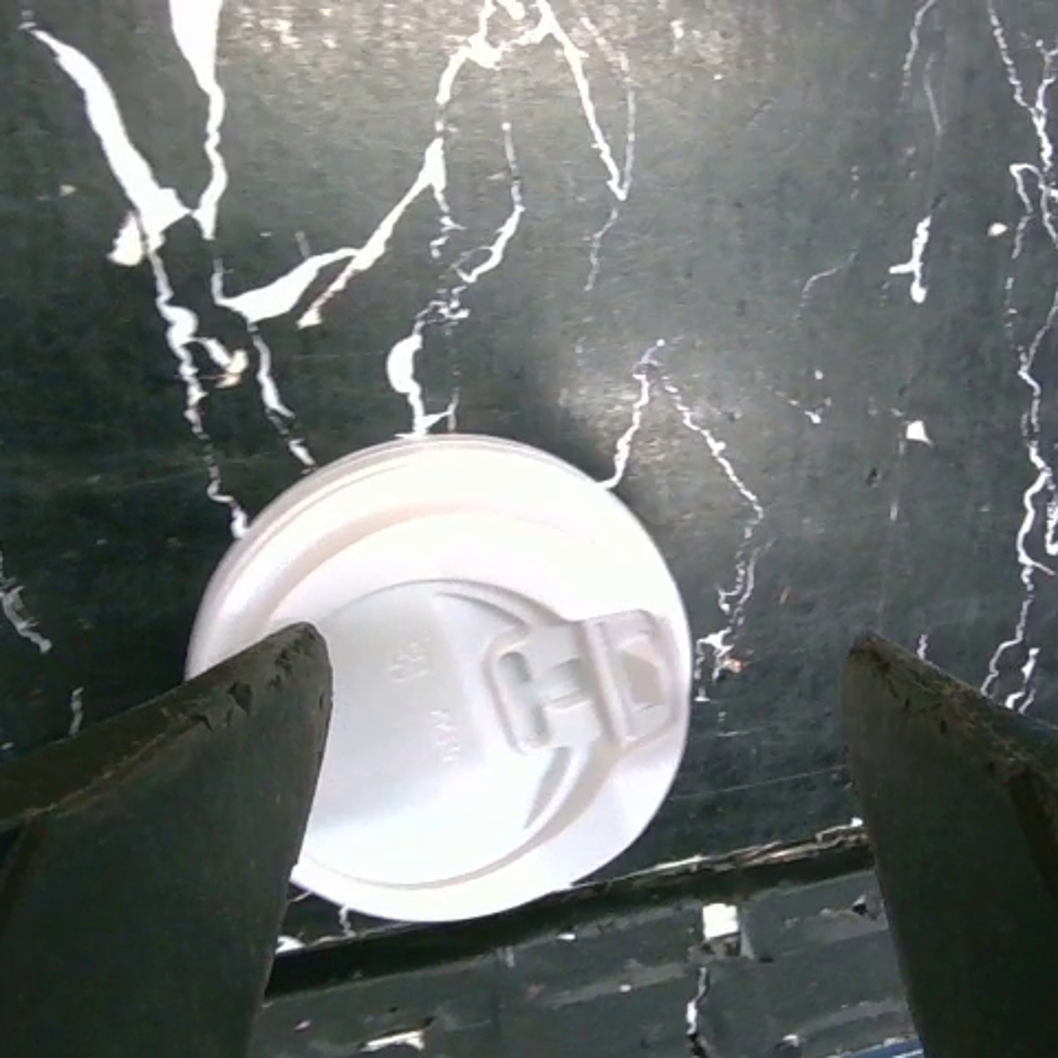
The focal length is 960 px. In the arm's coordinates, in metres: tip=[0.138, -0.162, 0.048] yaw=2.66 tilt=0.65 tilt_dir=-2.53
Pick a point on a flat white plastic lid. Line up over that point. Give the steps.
Flat white plastic lid: at (406, 574)
Going straight down, the gripper lands at: (548, 611)
Error right in the picture ≈ -0.024 m
Error up in the picture ≈ 0.009 m
Picture right, in the arm's axes = (cos(yaw), sin(yaw)) = (cos(2.66), sin(2.66)) = (-0.886, 0.463)
Picture up, in the arm's axes = (-sin(yaw), cos(yaw)) = (-0.463, -0.886)
Move = error right × picture right + error up × picture up = -0.024 × (-0.886, 0.463) + 0.009 × (-0.463, -0.886) = (0.017, -0.019) m
Target = tip + move = (0.138, -0.162) + (0.017, -0.019) = (0.155, -0.181) m
Length of the move = √(0.017² + (-0.019)²) = 0.025 m
Lined up before moving (within 0.02 m)? 0.025 ≥ 0.02, so no
